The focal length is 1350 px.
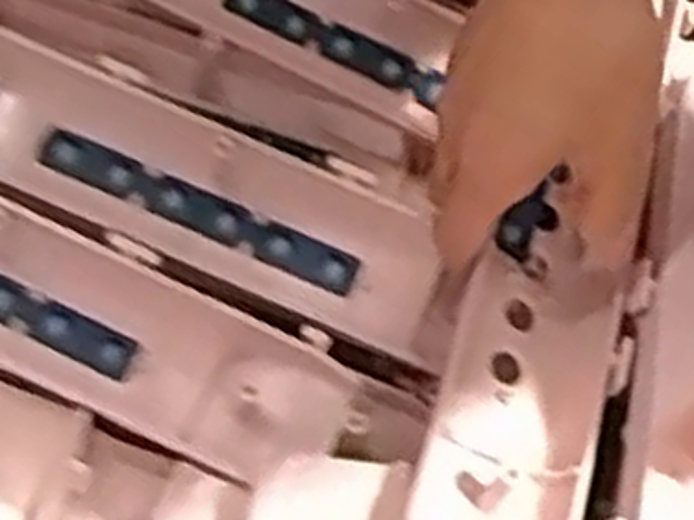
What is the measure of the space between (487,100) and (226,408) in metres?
0.14

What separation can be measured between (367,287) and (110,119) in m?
0.12

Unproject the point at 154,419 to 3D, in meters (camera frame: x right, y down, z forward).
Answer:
(-0.067, 0.055, 0.472)

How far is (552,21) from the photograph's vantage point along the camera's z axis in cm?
39.1

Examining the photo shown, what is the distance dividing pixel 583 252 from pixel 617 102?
9.7 centimetres

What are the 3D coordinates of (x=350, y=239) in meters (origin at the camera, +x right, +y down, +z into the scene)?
(0.001, -0.008, 0.508)

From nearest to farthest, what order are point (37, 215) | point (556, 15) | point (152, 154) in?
1. point (556, 15)
2. point (37, 215)
3. point (152, 154)

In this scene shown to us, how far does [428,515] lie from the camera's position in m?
0.43

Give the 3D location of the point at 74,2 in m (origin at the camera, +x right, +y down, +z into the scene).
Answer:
(-0.110, -0.104, 0.540)

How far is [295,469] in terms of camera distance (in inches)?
17.47

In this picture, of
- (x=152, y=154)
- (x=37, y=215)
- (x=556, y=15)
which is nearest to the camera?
(x=556, y=15)

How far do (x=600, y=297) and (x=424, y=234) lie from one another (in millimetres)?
68

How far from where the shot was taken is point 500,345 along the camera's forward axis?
0.48 metres

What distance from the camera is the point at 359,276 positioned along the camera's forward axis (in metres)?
0.51

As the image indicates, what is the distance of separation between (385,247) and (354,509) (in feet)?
0.35

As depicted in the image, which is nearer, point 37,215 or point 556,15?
point 556,15

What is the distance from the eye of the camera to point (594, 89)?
40.8 cm

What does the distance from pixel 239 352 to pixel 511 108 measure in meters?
0.14

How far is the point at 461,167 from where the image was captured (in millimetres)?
439

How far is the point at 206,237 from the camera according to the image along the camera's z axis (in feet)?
1.63

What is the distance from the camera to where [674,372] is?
46.1cm

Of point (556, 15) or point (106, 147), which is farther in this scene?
point (106, 147)

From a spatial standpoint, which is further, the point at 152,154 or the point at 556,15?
the point at 152,154
